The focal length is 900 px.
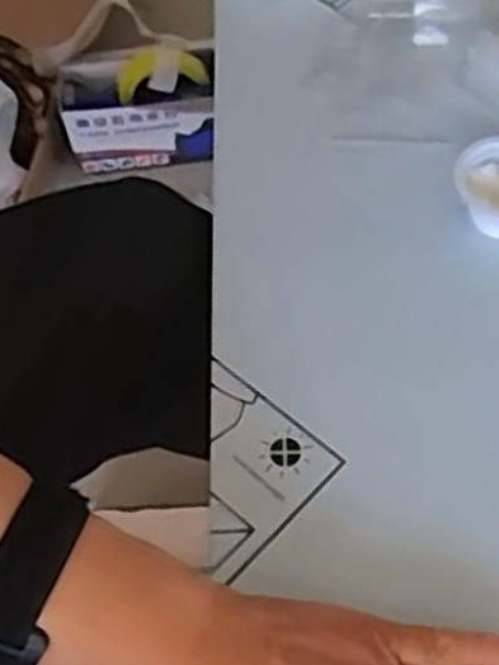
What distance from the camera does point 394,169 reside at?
0.496 m

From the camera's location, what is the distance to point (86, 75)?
1.062 metres

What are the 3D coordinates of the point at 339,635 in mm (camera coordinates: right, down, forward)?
(34, 113, 333)

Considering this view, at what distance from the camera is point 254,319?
486mm

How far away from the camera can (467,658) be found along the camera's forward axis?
0.335 meters

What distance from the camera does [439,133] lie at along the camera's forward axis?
1.596ft

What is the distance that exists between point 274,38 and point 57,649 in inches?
15.24

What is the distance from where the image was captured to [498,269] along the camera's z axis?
456 mm

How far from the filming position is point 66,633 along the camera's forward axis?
29.6cm

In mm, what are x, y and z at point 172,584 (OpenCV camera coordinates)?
(-26, 88, 321)

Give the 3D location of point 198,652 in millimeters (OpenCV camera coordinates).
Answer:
(-16, 109, 309)

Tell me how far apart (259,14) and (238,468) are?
0.304 meters

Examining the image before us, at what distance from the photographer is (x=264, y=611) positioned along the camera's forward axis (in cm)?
33.3

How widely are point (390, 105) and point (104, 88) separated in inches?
24.46

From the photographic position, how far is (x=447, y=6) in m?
0.523

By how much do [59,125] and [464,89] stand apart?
64.7cm
